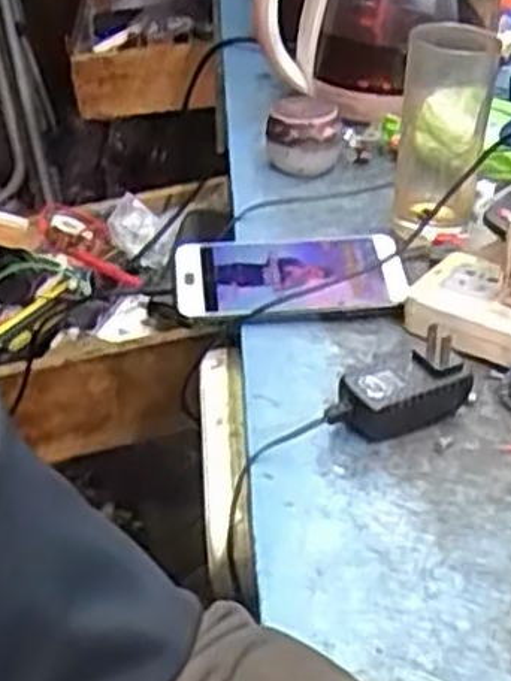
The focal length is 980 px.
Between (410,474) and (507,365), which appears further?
(507,365)

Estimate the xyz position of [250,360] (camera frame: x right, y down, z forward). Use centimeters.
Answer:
(-0.3, 1.2, 61.0)

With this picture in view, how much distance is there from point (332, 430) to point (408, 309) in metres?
0.125

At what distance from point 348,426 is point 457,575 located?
110 millimetres

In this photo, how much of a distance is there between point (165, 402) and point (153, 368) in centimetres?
4.8

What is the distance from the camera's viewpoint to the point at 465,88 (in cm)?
87.8

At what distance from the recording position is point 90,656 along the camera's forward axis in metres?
0.291

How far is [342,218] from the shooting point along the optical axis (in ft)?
2.538

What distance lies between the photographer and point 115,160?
2068 millimetres

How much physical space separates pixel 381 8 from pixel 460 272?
1.402ft

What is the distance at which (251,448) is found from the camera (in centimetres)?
53.9

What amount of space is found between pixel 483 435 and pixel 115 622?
0.301 metres

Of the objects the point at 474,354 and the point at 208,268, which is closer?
the point at 474,354

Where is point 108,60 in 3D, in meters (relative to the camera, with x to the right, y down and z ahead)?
(-0.215, -0.413, 1.447)

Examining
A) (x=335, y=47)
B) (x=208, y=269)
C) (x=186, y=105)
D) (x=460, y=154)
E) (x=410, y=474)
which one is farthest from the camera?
(x=186, y=105)

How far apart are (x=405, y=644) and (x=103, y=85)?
1.172m

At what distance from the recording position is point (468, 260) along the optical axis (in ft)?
2.138

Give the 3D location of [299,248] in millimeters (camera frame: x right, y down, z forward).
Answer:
(31, -65, 682)

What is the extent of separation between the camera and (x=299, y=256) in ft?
2.223

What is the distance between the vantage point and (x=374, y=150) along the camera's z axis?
86.6 cm

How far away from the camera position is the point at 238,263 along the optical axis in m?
0.672

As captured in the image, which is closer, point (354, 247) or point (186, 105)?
point (354, 247)

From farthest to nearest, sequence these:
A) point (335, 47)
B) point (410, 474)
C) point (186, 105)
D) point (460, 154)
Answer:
1. point (186, 105)
2. point (335, 47)
3. point (460, 154)
4. point (410, 474)
